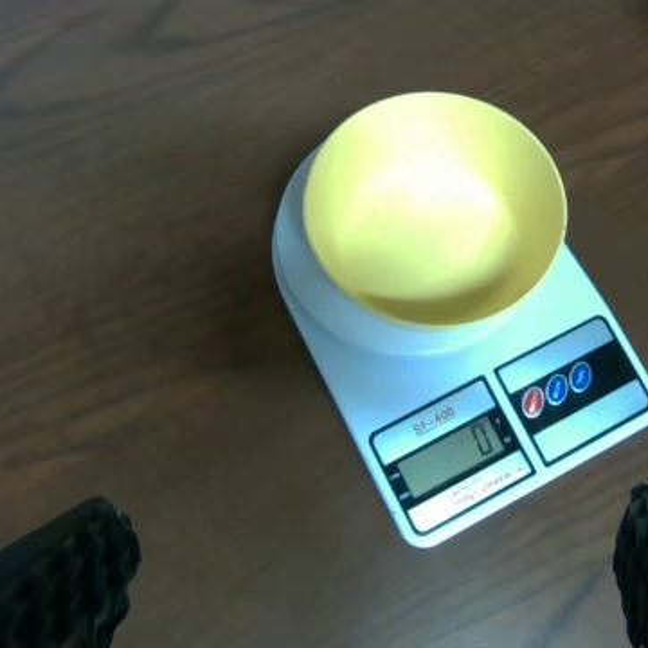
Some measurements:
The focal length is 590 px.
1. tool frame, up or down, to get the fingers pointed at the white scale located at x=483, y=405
Down
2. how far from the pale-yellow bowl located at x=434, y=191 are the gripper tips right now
24.3 cm
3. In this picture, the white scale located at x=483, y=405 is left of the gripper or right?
Right
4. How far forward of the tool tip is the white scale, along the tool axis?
17.8 cm
